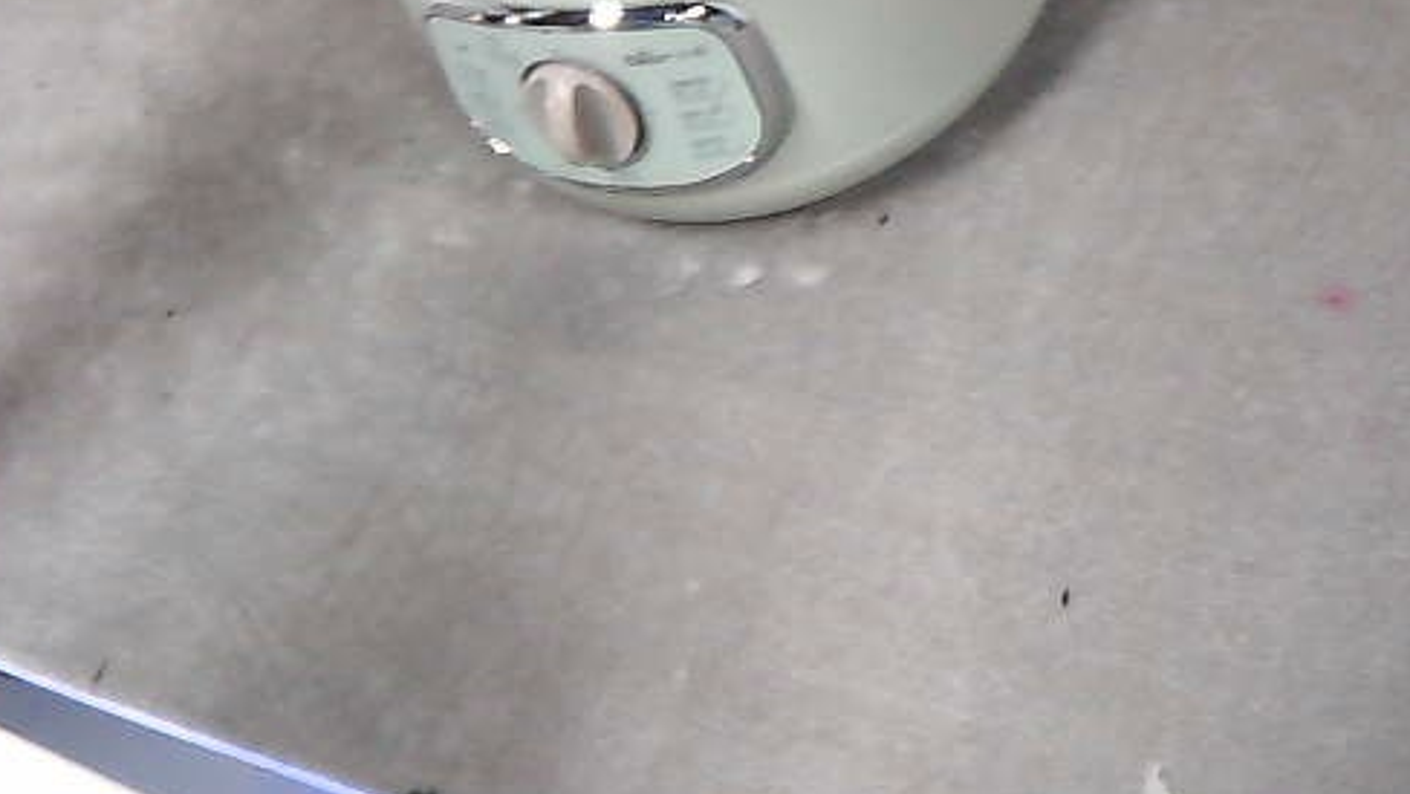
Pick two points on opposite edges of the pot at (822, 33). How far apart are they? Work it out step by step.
Real span ≈ 19.8 cm
Edges: (434, 54), (1018, 54)
Span in pixels = 1018 - 434 = 584 px
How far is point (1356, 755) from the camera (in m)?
0.36
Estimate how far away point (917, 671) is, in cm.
40.2
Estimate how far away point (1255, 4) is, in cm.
47.4
